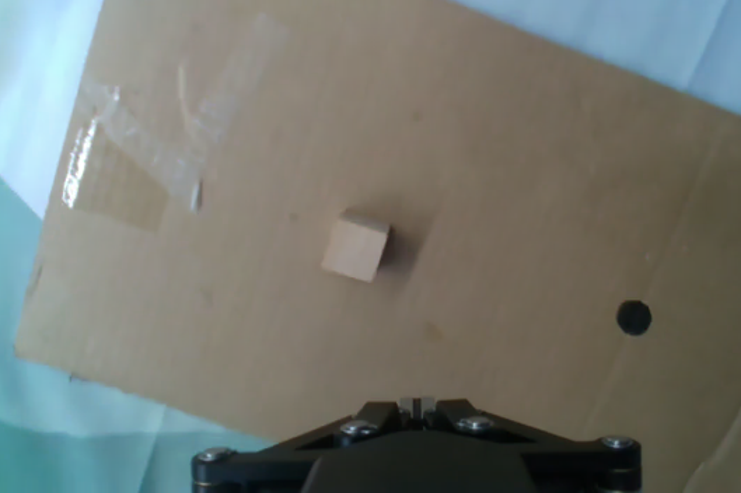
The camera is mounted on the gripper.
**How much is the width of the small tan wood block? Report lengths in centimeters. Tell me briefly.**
The small tan wood block measures 3.1 cm across.

